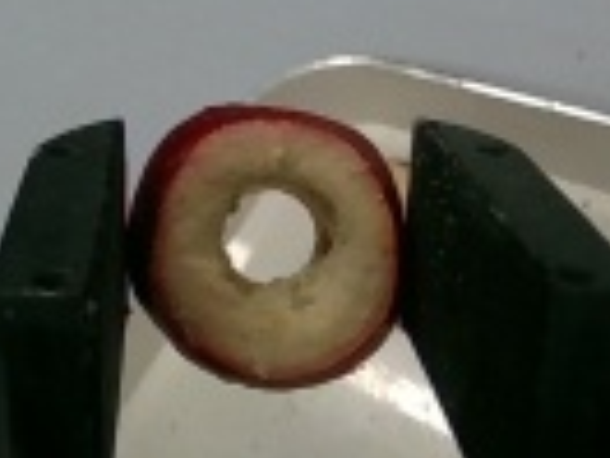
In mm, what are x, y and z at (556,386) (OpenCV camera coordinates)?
(17, 11, 75)

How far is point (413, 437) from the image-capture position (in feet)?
0.665

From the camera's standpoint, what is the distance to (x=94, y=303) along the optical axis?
74 millimetres

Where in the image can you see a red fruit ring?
[201, 279]

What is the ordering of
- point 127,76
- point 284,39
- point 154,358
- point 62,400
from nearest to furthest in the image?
point 62,400
point 154,358
point 284,39
point 127,76

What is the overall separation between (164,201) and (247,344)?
14mm

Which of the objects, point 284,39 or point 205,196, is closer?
point 205,196

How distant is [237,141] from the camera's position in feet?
0.275

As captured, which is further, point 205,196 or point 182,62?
point 182,62

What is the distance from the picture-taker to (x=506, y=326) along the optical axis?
80 millimetres

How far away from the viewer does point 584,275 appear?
74 millimetres

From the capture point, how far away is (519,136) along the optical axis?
0.217m

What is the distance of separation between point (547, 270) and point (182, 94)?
0.222 meters

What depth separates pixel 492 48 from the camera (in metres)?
0.245

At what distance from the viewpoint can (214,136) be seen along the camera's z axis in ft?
0.276

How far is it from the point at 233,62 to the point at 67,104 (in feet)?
0.193

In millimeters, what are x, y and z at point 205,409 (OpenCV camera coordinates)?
(-23, 40, 226)
